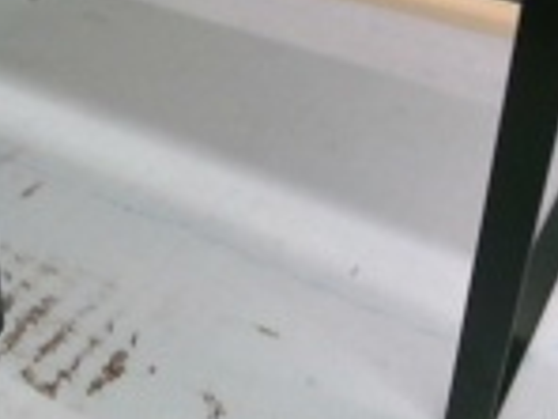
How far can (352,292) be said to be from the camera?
272 millimetres

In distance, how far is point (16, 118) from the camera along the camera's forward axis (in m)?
0.350

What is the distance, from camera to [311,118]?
351mm

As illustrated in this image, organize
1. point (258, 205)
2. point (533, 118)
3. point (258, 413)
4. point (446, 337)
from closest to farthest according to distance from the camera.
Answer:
point (533, 118), point (258, 413), point (446, 337), point (258, 205)

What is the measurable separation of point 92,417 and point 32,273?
0.064 m

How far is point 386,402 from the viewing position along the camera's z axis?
0.238m

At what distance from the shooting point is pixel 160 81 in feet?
1.229

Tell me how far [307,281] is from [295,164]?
0.065 m

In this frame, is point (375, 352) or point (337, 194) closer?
point (375, 352)

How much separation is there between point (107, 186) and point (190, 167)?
0.033m

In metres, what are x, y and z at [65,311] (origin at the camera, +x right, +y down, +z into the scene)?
(-0.067, 0.031, 0.265)

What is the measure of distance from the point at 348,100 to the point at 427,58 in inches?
2.21

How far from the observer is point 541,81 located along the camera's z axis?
156 mm

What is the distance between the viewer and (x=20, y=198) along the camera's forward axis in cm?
30.8

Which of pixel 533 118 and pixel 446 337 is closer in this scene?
pixel 533 118

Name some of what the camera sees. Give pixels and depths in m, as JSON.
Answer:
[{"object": "leg", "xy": [544, 54], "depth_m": 0.153}]

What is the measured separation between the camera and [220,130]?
344 millimetres

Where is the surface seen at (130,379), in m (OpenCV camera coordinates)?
(-0.043, 0.048, 0.245)
